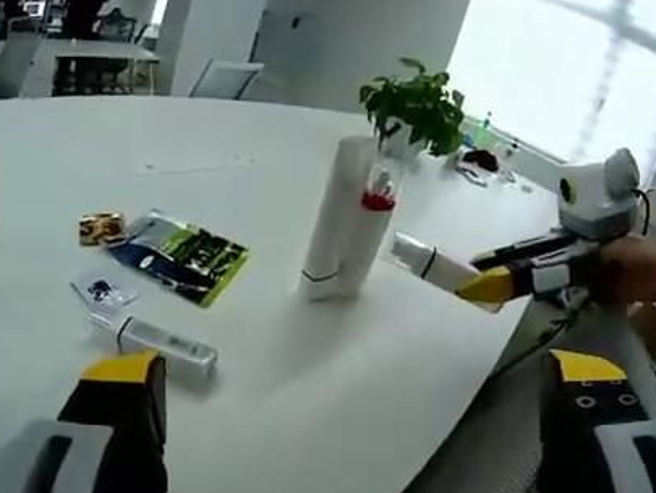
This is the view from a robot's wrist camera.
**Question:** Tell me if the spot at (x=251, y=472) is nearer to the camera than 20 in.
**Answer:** Yes.

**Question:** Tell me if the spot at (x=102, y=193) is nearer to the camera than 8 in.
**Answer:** No.

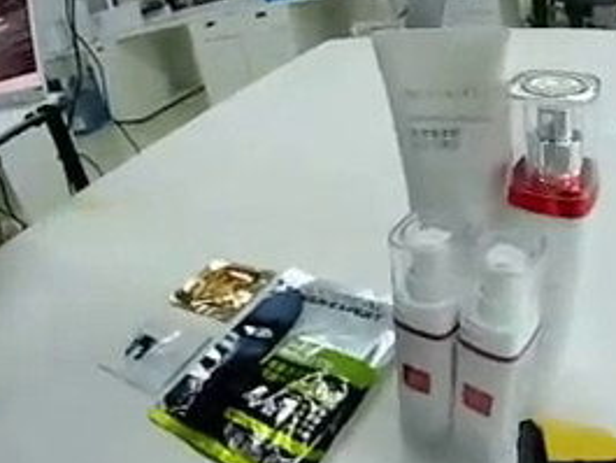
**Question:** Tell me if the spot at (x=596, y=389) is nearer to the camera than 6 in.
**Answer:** No.

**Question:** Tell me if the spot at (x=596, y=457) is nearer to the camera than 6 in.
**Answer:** Yes.

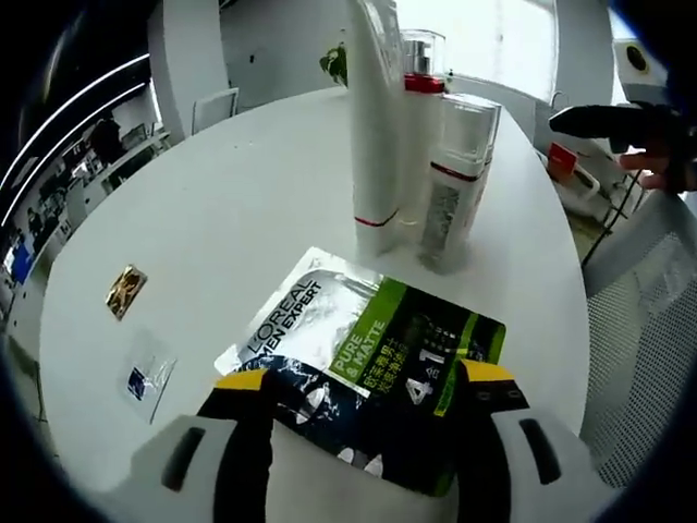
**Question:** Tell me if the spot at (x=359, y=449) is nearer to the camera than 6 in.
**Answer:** Yes.

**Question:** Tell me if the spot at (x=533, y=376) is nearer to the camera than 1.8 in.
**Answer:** No.

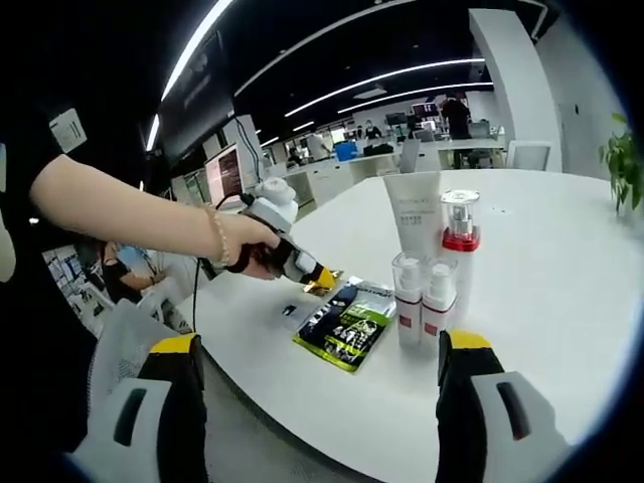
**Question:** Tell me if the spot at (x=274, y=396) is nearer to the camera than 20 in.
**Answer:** Yes.

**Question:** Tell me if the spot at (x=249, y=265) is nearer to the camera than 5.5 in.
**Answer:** No.

